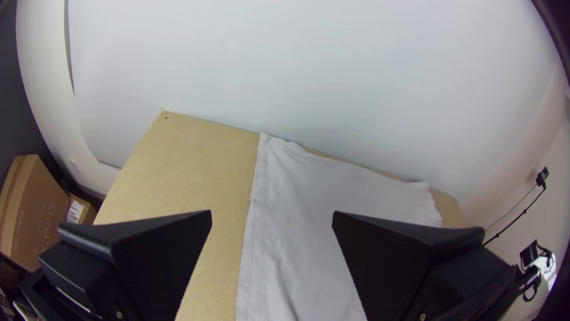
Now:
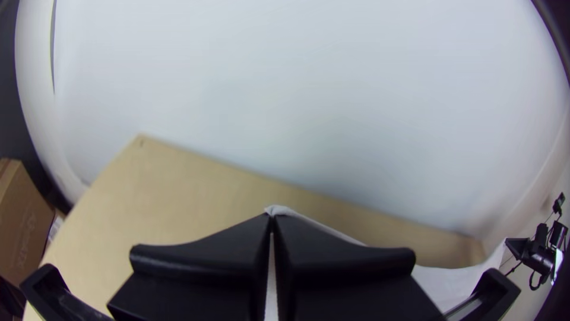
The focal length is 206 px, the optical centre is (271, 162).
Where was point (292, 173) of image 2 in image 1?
[279, 132]
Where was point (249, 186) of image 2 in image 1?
[249, 142]
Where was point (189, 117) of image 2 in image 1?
[203, 97]
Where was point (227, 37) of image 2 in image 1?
[230, 42]
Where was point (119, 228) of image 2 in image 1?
[162, 175]
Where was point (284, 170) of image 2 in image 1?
[272, 131]
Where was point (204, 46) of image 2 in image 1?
[213, 48]
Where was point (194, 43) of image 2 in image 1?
[206, 46]
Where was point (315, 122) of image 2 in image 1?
[292, 95]
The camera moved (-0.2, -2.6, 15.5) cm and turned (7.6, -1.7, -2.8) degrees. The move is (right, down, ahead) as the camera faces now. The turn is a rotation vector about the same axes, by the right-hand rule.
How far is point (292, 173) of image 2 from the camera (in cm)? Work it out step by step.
Match in image 1: (279, 132)
Lens distortion: small
Without the rotation = (279, 132) rotated by (-7.6, 1.7, 2.8) degrees = (286, 160)
Parallax in y = 160 - 173 = -13 px
Pixels from centre = 160 - 162 = -2 px
Depth = (focal length × move down - pixels from centre × move ahead) / parallax = (206 × (-2.6) - (-2) × 15.5) / (-13) = (-535.6 - (-31)) / (-13) = -504.6 / (-13) = 38.8 cm
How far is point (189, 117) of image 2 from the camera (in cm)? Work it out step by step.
Match in image 1: (203, 97)
Lens distortion: too large to triangulate
Estimated depth ≈ 33.3 cm
